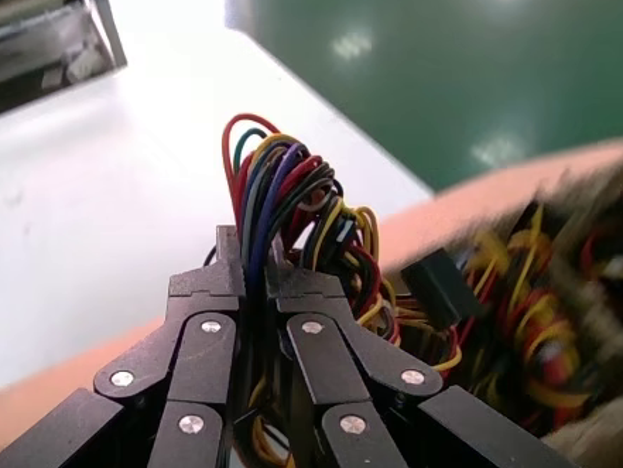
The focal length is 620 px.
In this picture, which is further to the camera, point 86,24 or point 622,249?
point 86,24

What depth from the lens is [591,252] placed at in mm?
310

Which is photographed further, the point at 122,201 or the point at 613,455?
the point at 122,201

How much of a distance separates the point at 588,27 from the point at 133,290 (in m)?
2.273

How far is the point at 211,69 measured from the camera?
0.947 m

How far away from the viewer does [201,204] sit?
0.748 meters

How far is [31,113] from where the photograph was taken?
0.911 m

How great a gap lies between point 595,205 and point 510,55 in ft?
7.264

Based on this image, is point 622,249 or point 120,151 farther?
point 120,151

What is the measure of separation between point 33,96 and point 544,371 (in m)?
1.602

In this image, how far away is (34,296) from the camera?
2.171 ft

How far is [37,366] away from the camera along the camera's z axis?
0.597 m

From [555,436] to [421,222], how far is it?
17.5cm

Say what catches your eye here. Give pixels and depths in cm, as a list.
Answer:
- white worktable (69, 236): 72.3 cm

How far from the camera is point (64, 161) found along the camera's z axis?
826 mm

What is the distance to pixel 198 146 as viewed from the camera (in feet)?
2.708

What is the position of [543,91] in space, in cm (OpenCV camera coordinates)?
(75.1, -47.2, 220.2)

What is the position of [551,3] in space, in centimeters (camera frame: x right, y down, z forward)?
(90.3, -88.5, 255.9)
